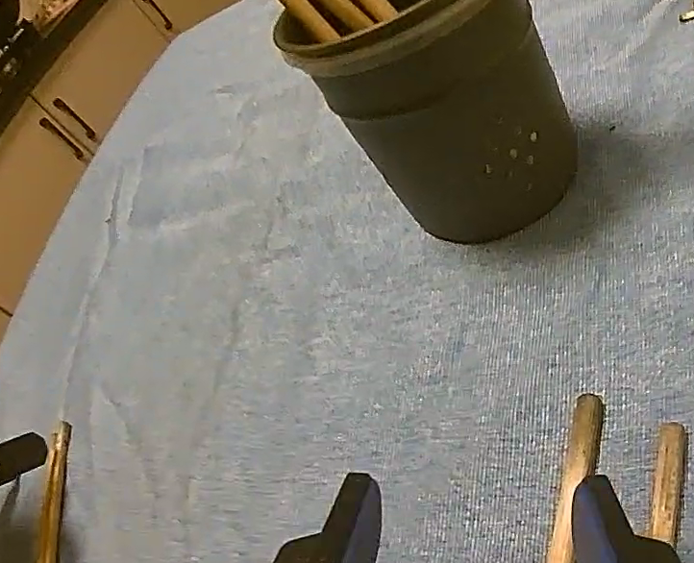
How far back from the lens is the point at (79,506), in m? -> 0.272 m
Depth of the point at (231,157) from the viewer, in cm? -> 37.0 cm
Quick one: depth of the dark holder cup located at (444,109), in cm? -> 17.3 cm
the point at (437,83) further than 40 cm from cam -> No
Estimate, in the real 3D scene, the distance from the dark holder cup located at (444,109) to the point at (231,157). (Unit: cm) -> 22.4 cm
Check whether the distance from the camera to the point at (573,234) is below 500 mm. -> Yes
